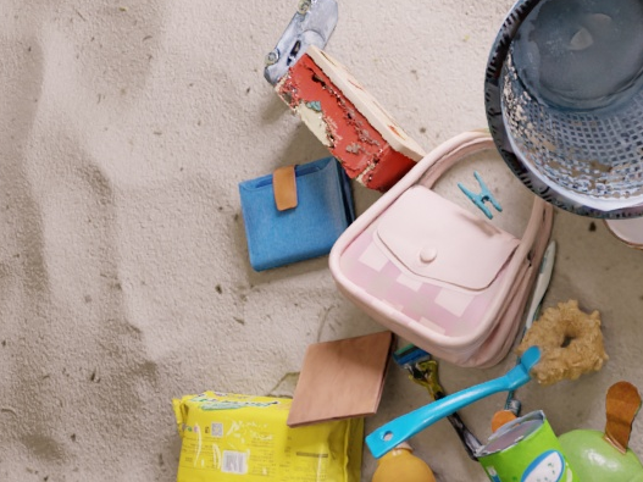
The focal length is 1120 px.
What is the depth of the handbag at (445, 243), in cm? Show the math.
Opposite edges: (338, 288), (491, 135)
True span across the line of sight ~ 21.8 cm
Span in pixels = sqrt((491 - 338)**2 + (288 - 135)**2) = 216 px
Distance from the camera = focal length * true span / span in pixels = 1120 * 21.8 / 216 = 113.0 cm
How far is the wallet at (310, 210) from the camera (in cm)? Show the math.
Opposite edges: (244, 227), (354, 199)
True span across the line of sight ~ 12.5 cm
Span in pixels = sqrt((354 - 244)**2 + (227 - 199)**2) = 114 px
Distance from the camera = focal length * true span / span in pixels = 1120 * 12.5 / 114 = 122.8 cm
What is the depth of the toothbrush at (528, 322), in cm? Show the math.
Opposite edges: (551, 240), (511, 412)
True span across the line of sight ~ 17.5 cm
Span in pixels = sqrt((551 - 511)**2 + (412 - 240)**2) = 177 px
Distance from the camera = focal length * true span / span in pixels = 1120 * 17.5 / 177 = 110.7 cm
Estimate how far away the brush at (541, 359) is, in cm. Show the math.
Opposite edges: (366, 436), (603, 340)
True span across the line of sight ~ 23.9 cm
Span in pixels = sqrt((603 - 366)**2 + (436 - 340)**2) = 256 px
Distance from the camera = focal length * true span / span in pixels = 1120 * 23.9 / 256 = 104.6 cm
